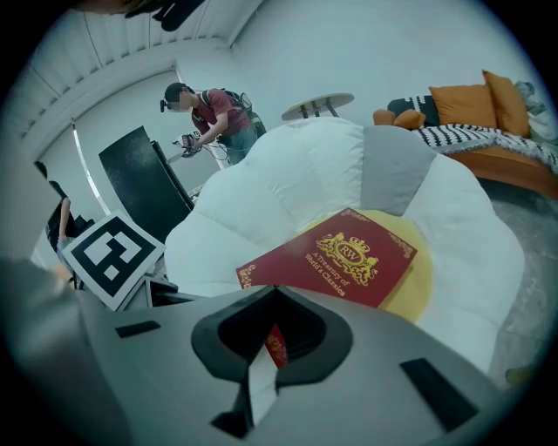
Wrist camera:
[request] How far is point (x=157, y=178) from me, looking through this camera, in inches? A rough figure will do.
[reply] The range from the camera to point (x=157, y=178) is 32 inches.
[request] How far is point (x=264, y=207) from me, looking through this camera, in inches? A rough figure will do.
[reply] The range from the camera to point (x=264, y=207) is 16 inches.
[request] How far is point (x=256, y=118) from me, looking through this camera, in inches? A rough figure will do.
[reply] The range from the camera to point (x=256, y=118) is 46 inches.
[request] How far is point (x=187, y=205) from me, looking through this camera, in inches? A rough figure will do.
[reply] The range from the camera to point (x=187, y=205) is 44 inches.
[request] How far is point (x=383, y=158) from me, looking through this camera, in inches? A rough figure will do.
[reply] The range from the camera to point (x=383, y=158) is 13 inches.
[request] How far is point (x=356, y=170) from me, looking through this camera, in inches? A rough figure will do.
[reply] The range from the camera to point (x=356, y=170) is 15 inches.
